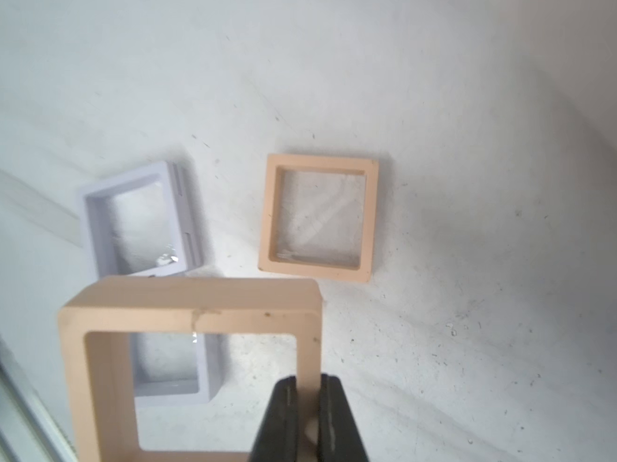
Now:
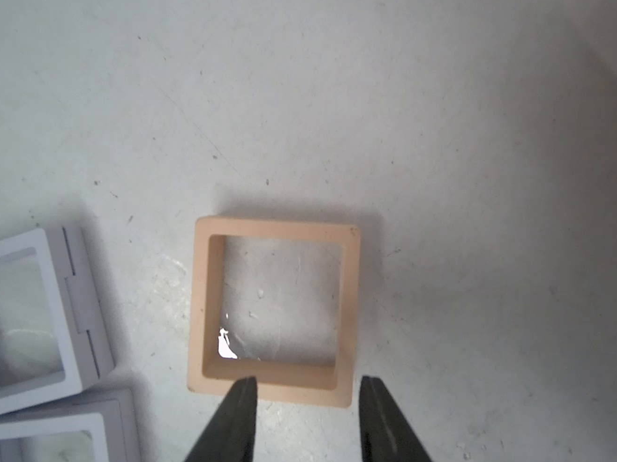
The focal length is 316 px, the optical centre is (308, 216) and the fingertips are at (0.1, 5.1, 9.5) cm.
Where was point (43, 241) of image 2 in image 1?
[165, 169]
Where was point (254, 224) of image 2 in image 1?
[307, 158]
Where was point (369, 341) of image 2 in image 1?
[383, 249]
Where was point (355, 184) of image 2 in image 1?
[375, 137]
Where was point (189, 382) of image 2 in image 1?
[259, 265]
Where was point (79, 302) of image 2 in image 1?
[183, 213]
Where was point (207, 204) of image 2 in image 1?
[271, 150]
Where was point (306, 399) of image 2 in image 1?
[339, 279]
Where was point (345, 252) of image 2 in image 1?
[367, 179]
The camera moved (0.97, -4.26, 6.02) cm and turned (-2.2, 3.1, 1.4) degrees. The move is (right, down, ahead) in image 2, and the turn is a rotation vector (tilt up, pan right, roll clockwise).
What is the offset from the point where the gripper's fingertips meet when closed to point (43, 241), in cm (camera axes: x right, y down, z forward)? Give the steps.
Match in image 1: (165, 169)
Lens distortion: small
With the camera's turn undone = (165, 169) rotated by (2.2, -3.1, -1.4) degrees = (142, 159)
Parallax in x = 142 - 43 = 99 px
Pixels from centre = 142 - 308 = -166 px
Depth = (focal length × move right - pixels from centre × move ahead) / parallax = (316 × 0.97 - (-166) × 6.02) / 99 = (306.52 - (-999.32)) / 99 = 1305.84 / 99 = 13.2 cm
Right of the camera = (x - centre x) × depth / focal length = (43 - 308) × 13.2 / 316 = -11.1 cm
Down from the camera = (y - centre y) × depth / focal length = (241 - 216) × 13.2 / 316 = 1.0 cm
From the fingertips = (right, down, depth) - fingertips = (-11.1, 1.0, 13.2) - (0.1, 5.1, 9.5) = (-11.2, -4.1, 3.7) cm
Between the fingers? no
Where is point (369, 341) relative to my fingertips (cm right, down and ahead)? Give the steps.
Match in image 1: (383, 249)
Lens distortion: small
With the camera's turn undone = (383, 249) rotated by (2.2, -3.1, -1.4) degrees = (366, 235)
Parallax in y = 235 - 341 = -106 px
Pixels from centre = 235 - 216 = 19 px
Depth = (focal length × move down - pixels from centre × move ahead) / parallax = (316 × (-4.26) - 19 × 6.02) / (-106) = (-1346.16 - 114.38) / (-106) = -1460.54 / (-106) = 13.8 cm
Right of the camera ≈ 2.7 cm
Down from the camera ≈ 5.1 cm
From the fingertips = (right, down, depth) - fingertips = (2.7, 5.1, 13.8) - (0.1, 5.1, 9.5) = (2.6, 0.0, 4.3) cm
Between the fingers? no
